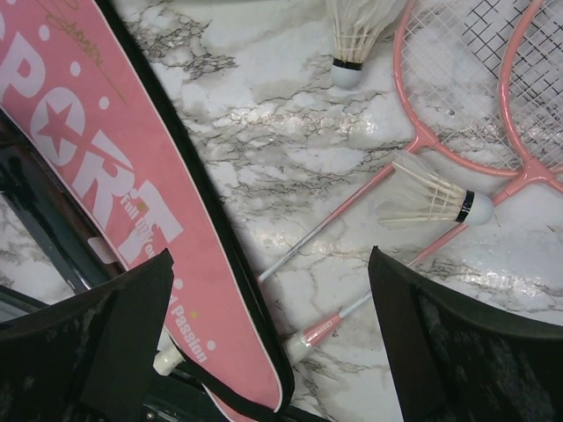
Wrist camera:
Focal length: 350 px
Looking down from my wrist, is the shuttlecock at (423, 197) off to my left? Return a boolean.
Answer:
False
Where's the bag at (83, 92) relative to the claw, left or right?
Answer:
Left
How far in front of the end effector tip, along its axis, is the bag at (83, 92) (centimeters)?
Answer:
31.7 centimeters
